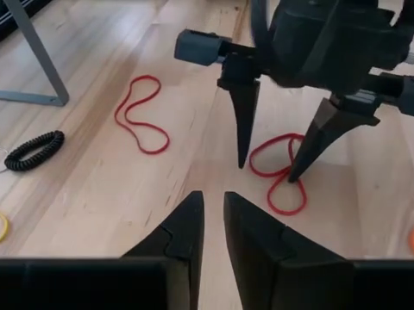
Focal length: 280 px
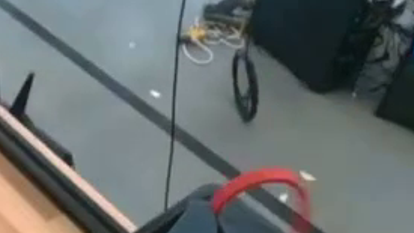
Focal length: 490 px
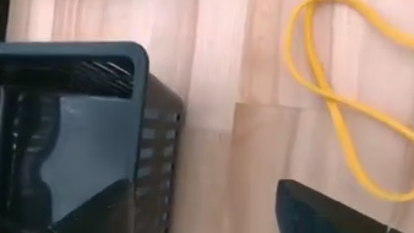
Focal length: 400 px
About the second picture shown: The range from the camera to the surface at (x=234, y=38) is 262.0 cm.
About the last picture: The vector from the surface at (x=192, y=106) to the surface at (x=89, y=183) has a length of 7.2 cm.
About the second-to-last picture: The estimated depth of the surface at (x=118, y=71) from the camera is 216.0 cm.
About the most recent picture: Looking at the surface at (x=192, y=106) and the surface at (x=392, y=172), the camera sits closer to the surface at (x=392, y=172).
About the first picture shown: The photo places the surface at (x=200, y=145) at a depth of 27.3 cm.
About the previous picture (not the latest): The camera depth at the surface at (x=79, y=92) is 197.2 cm.
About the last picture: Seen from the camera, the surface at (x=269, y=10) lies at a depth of 16.7 cm.
